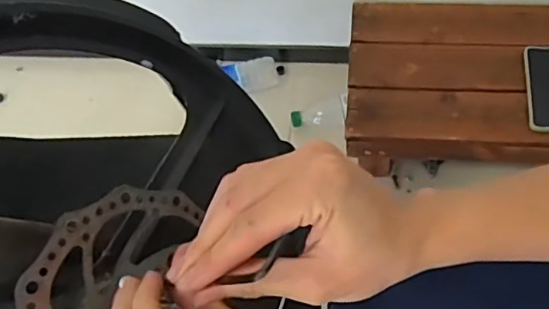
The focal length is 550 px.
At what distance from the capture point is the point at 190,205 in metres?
0.395

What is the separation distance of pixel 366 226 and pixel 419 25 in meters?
0.788

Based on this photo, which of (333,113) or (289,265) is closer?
(289,265)

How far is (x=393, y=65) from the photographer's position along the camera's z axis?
943 mm

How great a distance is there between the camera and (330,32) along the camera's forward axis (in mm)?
1145

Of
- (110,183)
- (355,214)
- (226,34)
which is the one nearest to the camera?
(355,214)

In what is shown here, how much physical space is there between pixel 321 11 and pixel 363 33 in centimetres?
15.9

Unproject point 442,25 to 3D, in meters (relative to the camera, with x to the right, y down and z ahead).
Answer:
(0.306, -0.237, 0.967)

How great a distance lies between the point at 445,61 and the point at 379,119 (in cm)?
16.8

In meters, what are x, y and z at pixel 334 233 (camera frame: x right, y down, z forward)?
(0.030, 0.039, 0.270)

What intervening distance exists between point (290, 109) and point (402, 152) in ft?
0.964

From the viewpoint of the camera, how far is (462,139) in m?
0.859

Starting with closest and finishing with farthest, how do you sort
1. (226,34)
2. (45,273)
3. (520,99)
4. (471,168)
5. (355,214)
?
(355,214)
(45,273)
(520,99)
(471,168)
(226,34)

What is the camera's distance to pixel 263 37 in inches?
45.90

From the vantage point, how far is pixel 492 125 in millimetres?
845

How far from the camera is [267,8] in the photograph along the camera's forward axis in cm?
111.6

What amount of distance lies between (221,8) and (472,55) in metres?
0.505

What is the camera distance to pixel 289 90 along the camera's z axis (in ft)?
3.776

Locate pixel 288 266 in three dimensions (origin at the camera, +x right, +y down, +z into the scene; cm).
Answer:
(0.8, 5.5, 27.8)

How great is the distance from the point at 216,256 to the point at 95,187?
0.401 m

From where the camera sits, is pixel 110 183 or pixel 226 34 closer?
pixel 110 183

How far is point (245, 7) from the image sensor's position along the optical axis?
111.7 cm

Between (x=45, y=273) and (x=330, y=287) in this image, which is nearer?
(x=330, y=287)
